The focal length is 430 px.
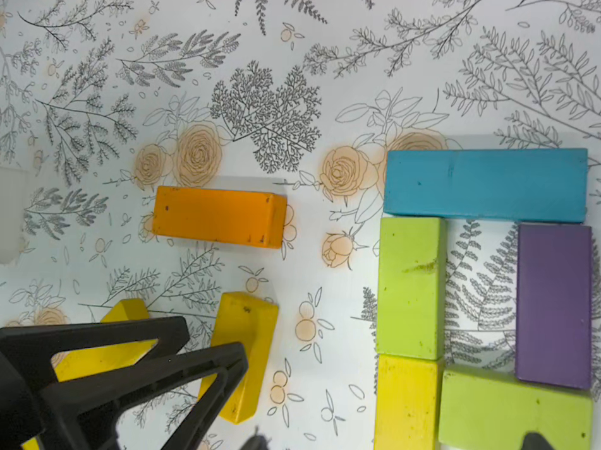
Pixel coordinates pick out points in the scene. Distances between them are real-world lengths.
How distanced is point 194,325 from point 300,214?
0.094 metres

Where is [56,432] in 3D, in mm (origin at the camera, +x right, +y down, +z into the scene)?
(-77, 63, 160)

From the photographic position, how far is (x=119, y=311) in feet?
0.951

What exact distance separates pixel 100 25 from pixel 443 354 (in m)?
0.333

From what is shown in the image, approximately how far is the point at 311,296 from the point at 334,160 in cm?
7.0

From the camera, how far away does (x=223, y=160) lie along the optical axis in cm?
27.8

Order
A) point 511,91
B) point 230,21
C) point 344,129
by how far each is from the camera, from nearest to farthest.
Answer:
point 511,91 → point 344,129 → point 230,21

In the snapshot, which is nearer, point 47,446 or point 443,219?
point 47,446

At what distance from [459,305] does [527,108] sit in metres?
0.092

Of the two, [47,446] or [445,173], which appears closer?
[47,446]

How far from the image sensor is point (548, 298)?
157 millimetres

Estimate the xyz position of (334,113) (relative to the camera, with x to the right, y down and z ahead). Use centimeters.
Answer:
(2.1, -5.8, 23.7)

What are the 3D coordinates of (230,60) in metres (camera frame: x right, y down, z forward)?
(-0.040, -0.097, 0.282)

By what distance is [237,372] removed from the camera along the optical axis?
0.209 m

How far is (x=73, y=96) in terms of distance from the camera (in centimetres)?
36.2

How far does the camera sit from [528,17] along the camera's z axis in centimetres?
18.3

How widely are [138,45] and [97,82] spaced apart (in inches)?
1.72

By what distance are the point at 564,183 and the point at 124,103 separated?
294 mm

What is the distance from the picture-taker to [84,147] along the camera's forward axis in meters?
0.348

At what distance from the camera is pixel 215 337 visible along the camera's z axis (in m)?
0.248

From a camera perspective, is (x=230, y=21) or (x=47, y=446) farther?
(x=230, y=21)

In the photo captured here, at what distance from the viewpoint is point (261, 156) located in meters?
0.262

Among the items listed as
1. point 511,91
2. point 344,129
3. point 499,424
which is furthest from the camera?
point 344,129
